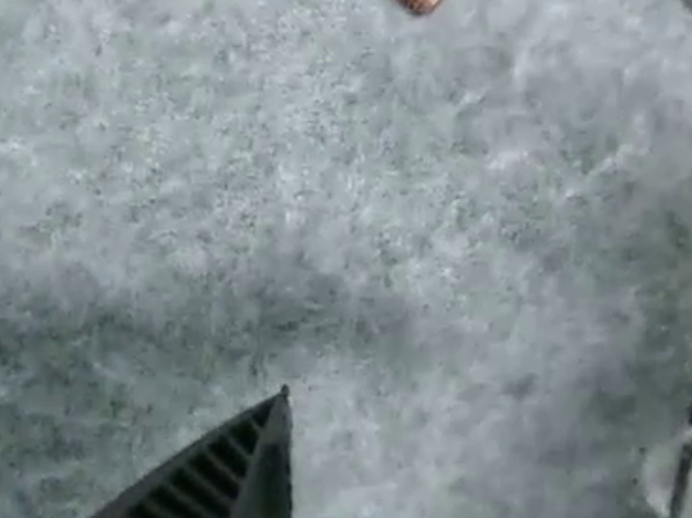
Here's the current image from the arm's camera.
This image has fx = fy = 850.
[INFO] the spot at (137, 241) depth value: 16.5 centimetres
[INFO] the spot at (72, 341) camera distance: 15.6 centimetres
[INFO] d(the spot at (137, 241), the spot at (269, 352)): 3.3 centimetres
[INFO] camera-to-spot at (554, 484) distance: 17.2 centimetres
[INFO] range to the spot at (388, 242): 17.9 centimetres
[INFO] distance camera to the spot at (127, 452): 15.3 centimetres
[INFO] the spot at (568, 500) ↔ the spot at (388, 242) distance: 6.4 centimetres
